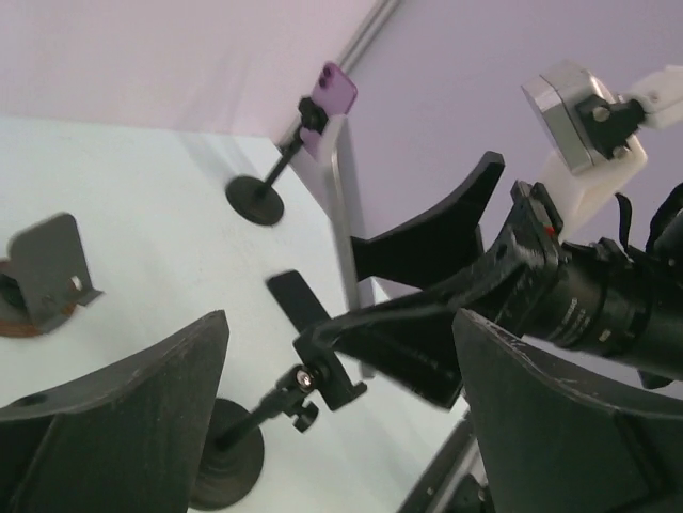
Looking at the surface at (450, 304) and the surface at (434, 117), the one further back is the surface at (434, 117).
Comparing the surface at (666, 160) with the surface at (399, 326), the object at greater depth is the surface at (666, 160).
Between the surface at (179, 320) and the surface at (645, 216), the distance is 27.8 in.
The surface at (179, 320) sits 20.2 in from the camera.
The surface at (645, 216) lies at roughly 25.6 in from the camera.
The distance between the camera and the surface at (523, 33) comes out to 27.2 in.
